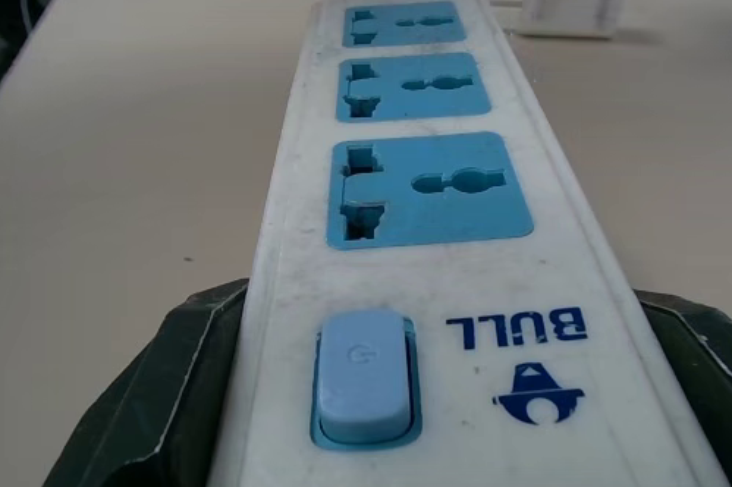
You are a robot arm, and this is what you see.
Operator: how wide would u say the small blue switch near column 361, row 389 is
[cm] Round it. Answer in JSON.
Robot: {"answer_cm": 1}
